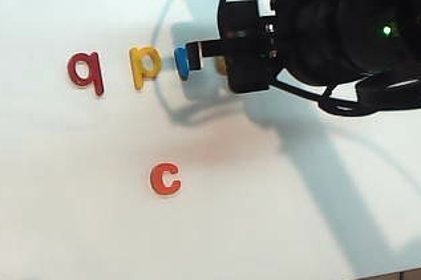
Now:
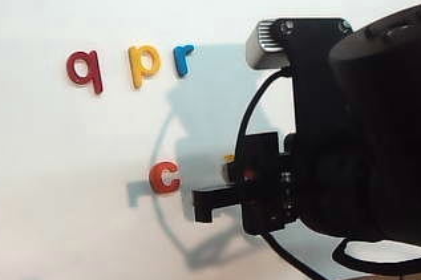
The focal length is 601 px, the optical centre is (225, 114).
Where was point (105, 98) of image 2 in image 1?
[106, 100]
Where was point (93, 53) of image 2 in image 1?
[94, 55]
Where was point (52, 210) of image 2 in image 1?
[52, 211]
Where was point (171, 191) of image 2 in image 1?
[172, 192]
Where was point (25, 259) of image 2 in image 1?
[26, 260]
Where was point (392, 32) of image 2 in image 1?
moved
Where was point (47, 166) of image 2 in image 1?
[47, 167]
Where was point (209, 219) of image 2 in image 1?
moved
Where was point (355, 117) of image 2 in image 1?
moved
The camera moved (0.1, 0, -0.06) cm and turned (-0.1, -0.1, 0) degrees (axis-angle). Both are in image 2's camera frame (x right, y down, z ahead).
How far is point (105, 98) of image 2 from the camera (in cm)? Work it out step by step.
Same point in image 1: (106, 100)
Lens distortion: small
Without the rotation = (106, 100) rotated by (0.1, 0.1, 0) degrees = (107, 99)
Shift in x = 107 − 105 = 2 px, too small to triangulate
Estimated depth ≈ 44.4 cm
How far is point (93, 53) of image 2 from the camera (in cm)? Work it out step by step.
Same point in image 1: (94, 55)
Lens distortion: small
Without the rotation = (94, 55) rotated by (0.1, 0.1, 0) degrees = (95, 54)
Shift in x = 95 − 93 = 2 px, too small to triangulate
Estimated depth ≈ 44.4 cm
